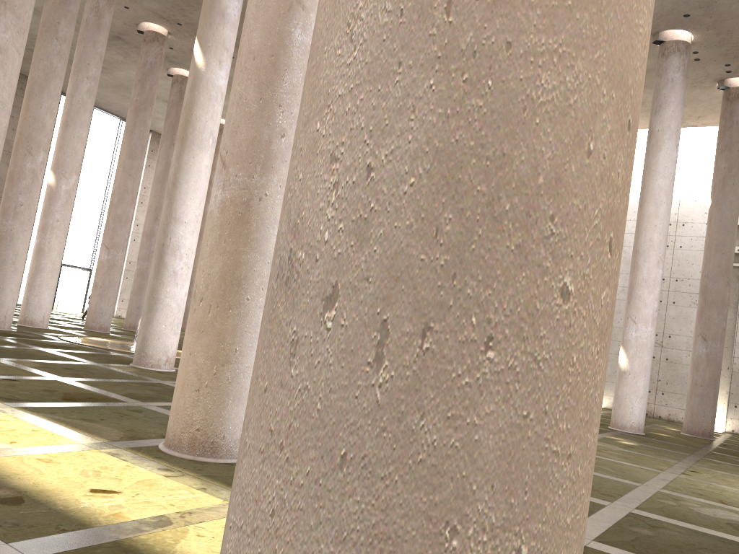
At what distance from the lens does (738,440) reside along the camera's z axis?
19479 millimetres

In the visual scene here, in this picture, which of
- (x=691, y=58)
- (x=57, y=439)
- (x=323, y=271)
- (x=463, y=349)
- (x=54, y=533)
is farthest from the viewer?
(x=691, y=58)

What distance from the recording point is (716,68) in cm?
1845

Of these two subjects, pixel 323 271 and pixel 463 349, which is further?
pixel 323 271

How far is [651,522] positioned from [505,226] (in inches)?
246

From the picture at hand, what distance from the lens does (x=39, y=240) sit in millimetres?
18459

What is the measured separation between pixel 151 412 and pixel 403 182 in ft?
24.2

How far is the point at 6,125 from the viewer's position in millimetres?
12941

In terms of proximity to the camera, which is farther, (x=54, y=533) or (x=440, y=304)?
(x=54, y=533)

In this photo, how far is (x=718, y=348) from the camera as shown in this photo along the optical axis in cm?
1814

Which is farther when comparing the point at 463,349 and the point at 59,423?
the point at 59,423

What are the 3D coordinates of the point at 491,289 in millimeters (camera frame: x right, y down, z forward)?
(219, 23, 1144)

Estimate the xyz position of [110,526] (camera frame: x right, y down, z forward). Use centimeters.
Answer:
(-154, 149, 381)

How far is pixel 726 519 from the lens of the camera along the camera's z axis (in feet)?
23.3

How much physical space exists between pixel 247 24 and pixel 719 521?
7.16m

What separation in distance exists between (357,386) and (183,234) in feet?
40.1

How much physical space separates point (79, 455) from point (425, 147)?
512 cm

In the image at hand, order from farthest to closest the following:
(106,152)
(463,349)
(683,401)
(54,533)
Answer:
(106,152) > (683,401) > (54,533) > (463,349)

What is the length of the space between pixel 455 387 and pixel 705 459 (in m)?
13.7

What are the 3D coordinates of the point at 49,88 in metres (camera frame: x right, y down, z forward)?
(-8.12, -4.79, 16.23)

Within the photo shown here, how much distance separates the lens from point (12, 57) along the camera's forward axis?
506 inches

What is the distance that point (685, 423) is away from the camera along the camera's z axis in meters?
18.3

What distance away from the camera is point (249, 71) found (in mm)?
6177
